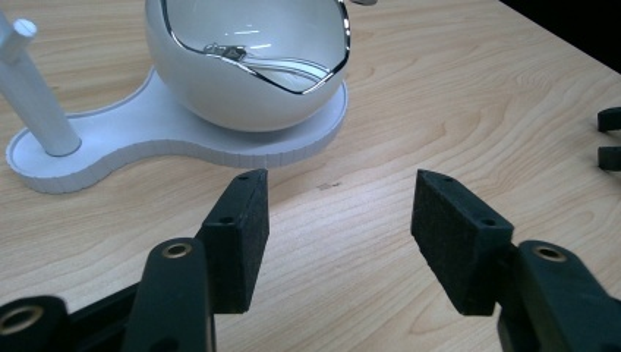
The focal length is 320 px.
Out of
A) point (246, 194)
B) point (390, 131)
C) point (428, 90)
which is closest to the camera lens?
point (246, 194)

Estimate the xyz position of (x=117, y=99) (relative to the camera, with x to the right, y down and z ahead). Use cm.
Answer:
(-15.7, -6.3, 25.8)

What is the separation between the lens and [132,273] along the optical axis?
17.9cm

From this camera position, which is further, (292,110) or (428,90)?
(428,90)

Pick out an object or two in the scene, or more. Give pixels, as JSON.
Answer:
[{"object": "bowl", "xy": [249, 62]}]

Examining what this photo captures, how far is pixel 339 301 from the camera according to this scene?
0.188 metres

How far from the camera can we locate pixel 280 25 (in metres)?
0.258

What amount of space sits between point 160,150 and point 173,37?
8.9 centimetres

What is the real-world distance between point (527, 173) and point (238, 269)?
0.295m

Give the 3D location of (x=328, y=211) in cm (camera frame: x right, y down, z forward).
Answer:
(1.3, 2.5, 22.4)

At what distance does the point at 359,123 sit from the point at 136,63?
20.9 cm

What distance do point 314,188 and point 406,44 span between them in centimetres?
25.4

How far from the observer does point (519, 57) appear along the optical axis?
41.4 centimetres

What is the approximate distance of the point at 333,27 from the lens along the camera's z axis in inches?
9.27

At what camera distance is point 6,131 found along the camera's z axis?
0.223m

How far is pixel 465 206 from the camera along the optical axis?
0.258ft

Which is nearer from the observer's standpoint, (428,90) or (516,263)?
(516,263)

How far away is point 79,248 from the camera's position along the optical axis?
0.597 feet
